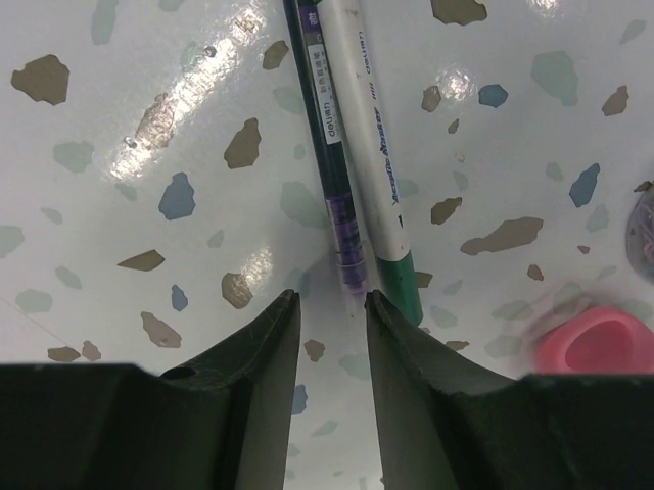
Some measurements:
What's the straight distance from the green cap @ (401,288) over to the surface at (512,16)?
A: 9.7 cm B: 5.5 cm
A
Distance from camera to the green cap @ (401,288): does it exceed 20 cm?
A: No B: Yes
A
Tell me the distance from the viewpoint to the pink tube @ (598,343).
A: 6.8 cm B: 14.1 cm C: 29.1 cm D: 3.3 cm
B
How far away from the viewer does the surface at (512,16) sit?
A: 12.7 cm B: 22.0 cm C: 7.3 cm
A
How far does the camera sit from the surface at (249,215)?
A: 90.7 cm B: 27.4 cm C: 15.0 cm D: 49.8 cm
C
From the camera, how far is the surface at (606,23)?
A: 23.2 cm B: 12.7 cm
B
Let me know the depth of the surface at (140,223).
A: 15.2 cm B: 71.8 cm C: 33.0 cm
A
